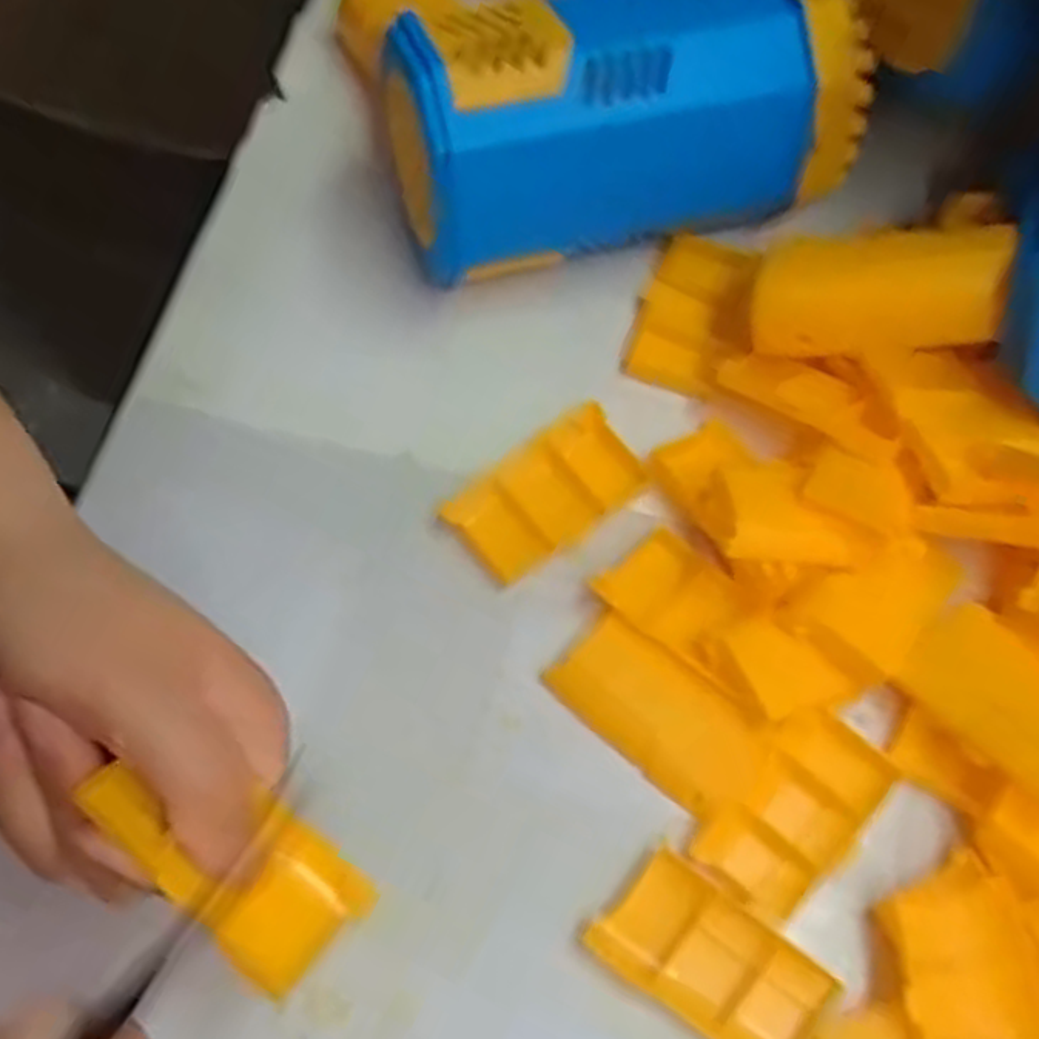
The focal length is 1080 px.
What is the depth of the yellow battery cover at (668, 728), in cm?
32.7
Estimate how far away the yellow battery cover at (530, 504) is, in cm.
35.5
